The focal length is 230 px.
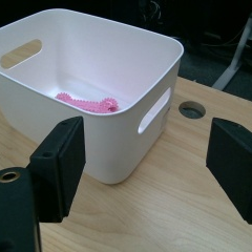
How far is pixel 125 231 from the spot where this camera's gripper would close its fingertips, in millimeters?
207

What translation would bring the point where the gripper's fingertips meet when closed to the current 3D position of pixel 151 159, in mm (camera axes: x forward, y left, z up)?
(239, -30, -44)

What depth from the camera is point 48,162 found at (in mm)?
68

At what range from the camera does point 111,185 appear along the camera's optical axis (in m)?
0.322

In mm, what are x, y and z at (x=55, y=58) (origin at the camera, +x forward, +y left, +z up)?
(439, 136, 130)

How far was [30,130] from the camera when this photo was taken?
337 millimetres

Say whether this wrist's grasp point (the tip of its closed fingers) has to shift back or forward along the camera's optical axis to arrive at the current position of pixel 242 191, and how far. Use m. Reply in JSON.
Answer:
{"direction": "back", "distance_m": 0.035}

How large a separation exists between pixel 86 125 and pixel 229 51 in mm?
1892

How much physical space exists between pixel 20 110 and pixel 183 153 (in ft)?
0.802

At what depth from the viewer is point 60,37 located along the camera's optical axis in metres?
0.419

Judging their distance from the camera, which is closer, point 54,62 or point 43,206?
point 43,206

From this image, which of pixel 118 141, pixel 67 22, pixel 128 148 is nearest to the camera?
pixel 118 141

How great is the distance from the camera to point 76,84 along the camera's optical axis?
1.537ft

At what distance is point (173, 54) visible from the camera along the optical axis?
1.036ft

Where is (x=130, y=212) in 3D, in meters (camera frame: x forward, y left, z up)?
(0.295, -0.006, -0.112)

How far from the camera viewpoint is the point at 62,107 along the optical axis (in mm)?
227

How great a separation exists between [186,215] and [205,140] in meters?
0.136

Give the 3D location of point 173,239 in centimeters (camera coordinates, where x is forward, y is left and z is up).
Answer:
(27.2, -5.7, -13.5)

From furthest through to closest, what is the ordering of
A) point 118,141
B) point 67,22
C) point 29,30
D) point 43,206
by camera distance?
point 67,22 > point 29,30 > point 118,141 > point 43,206

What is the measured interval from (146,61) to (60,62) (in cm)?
18.8

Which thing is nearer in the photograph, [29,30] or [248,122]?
[29,30]

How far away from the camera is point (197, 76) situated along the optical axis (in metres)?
1.589

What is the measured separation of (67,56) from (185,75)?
128.9 cm

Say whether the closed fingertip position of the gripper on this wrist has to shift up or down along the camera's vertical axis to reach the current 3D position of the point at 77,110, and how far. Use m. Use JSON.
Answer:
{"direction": "up", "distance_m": 0.021}

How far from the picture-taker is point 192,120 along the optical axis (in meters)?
0.407

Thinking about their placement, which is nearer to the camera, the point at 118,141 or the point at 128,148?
the point at 118,141

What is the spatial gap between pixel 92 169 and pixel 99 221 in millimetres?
65
